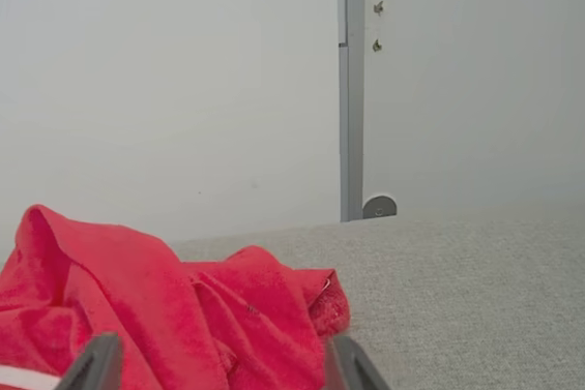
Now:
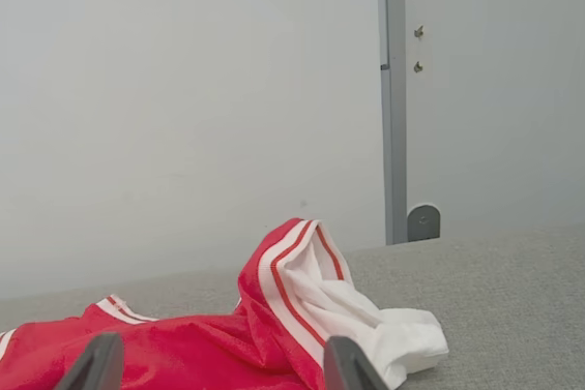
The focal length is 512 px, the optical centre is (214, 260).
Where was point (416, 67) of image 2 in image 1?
[375, 46]
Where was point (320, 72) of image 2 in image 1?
[275, 40]
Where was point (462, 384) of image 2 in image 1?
[430, 356]
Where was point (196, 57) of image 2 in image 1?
[140, 13]
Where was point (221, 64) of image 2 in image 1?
[167, 23]
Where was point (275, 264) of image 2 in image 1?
moved
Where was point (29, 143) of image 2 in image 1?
out of view
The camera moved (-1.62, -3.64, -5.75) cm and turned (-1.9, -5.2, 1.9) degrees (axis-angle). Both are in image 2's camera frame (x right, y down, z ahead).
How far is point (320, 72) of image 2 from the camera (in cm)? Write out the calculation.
Match in image 1: (275, 40)
Lens distortion: small
Without the rotation = (275, 40) rotated by (1.9, 5.2, -1.9) degrees = (316, 13)
Disparity in y = 13 − 72 = -59 px
Pixels from centre = 13 − 260 = -247 px
Depth = (focal length × move down − pixels from centre × move ahead) ÷ disparity = (512 × (-3.64) − (-247) × (-5.75)) ÷ (-59) = (-1863.68 − 1420.25) ÷ (-59) = -3283.93 ÷ (-59) = 55.7 cm
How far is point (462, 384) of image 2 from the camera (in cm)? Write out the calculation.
Match in image 1: (430, 356)
Lens distortion: small
Without the rotation = (430, 356) rotated by (1.9, 5.2, -1.9) degrees = (489, 334)
Disparity in y = 334 − 384 = -50 px
Pixels from centre = 334 − 260 = 74 px
Depth = (focal length × move down − pixels from centre × move ahead) ÷ disparity = (512 × (-3.64) − 74 × (-5.75)) ÷ (-50) = (-1863.68 − (-425.5)) ÷ (-50) = -1438.18 ÷ (-50) = 28.8 cm
